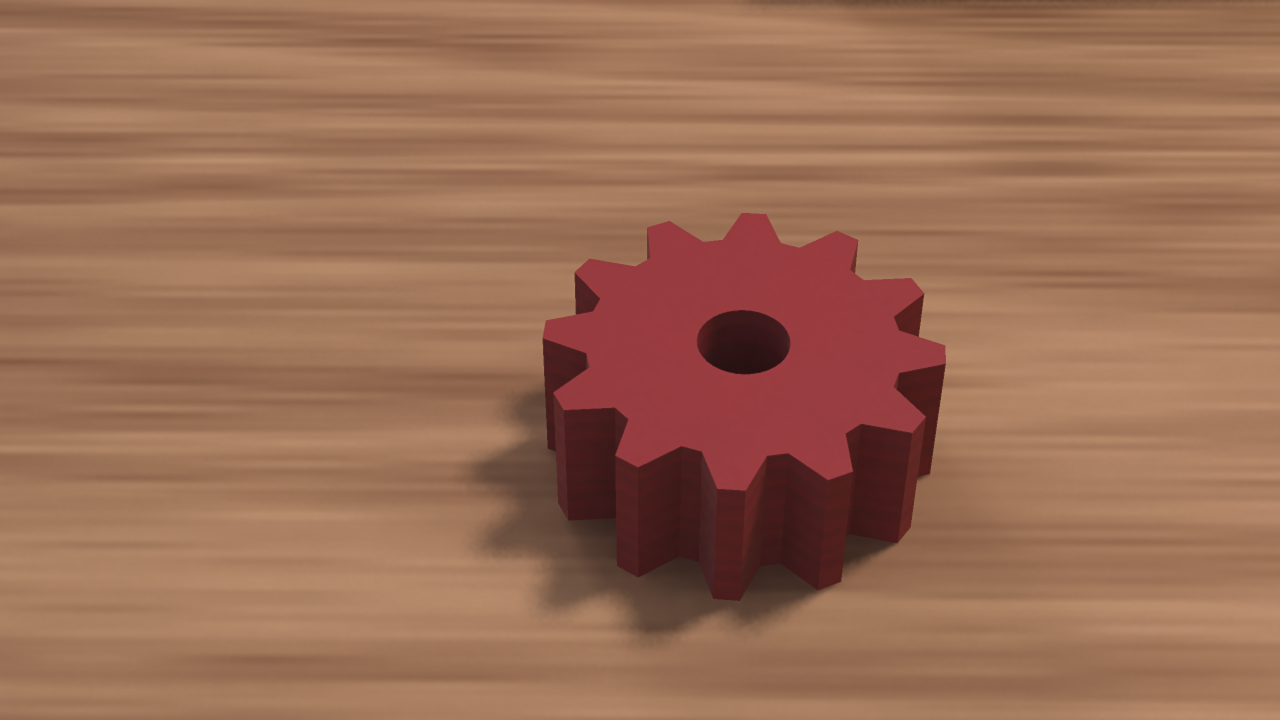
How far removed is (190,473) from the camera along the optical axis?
0.29m

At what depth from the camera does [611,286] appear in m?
0.28

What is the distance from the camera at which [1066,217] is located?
326mm

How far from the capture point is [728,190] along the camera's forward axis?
33.1 centimetres

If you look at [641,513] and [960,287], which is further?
[960,287]

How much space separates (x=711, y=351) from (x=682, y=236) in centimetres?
1.9

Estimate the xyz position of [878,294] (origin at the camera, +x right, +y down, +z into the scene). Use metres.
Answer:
(0.033, -0.009, 0.280)

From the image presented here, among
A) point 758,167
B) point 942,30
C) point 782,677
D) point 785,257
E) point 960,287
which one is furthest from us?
point 942,30

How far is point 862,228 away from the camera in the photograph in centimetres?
32.4

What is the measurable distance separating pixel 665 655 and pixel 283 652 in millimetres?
50

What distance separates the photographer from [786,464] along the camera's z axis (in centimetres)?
26.0

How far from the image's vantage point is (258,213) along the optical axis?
32.7cm

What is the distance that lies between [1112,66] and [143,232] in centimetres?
16.8

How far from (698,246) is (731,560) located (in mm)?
49

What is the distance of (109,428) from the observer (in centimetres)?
29.2

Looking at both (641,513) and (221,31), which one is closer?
(641,513)

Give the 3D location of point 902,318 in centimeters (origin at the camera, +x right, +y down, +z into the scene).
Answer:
(3.6, -0.6, 28.0)

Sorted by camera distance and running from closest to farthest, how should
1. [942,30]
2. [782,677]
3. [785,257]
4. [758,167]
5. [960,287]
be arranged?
[782,677], [785,257], [960,287], [758,167], [942,30]

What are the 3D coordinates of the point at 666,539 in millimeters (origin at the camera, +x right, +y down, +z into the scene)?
(4, 24, 270)

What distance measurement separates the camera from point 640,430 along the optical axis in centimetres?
26.2

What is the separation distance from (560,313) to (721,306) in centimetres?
3.9

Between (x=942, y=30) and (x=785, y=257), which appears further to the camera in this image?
(x=942, y=30)
